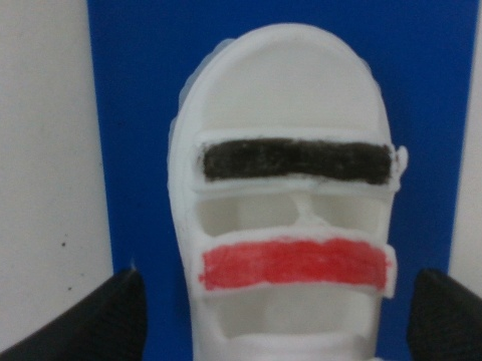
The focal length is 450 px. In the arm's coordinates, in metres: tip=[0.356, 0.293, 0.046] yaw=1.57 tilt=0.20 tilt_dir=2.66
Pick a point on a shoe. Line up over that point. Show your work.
Shoe: pixel (285, 217)
Spot straight below the gripper: (281, 300)
Error right in the image ≈ -0.001 m
Error up in the image ≈ 0.025 m
Image right, in the arm's axes = (cos(yaw), sin(yaw)) = (cos(1.57), sin(1.57)) = (0.001, 1.000)
Image up, in the arm's axes = (-sin(yaw), cos(yaw)) = (-1.000, 0.001)
Move = error right · image right + error up · image up = -0.001 · (0.001, 1.000) + 0.025 · (-1.000, 0.001) = (-0.025, -0.001) m
Target = tip + move = (0.356, 0.293) + (-0.025, -0.001) = (0.331, 0.292) m
Length of the move = √((-0.025)² + (-0.001)²) = 0.025 m
Lined up before the move (within 0.02 m)? 0.025 ≥ 0.02, so no
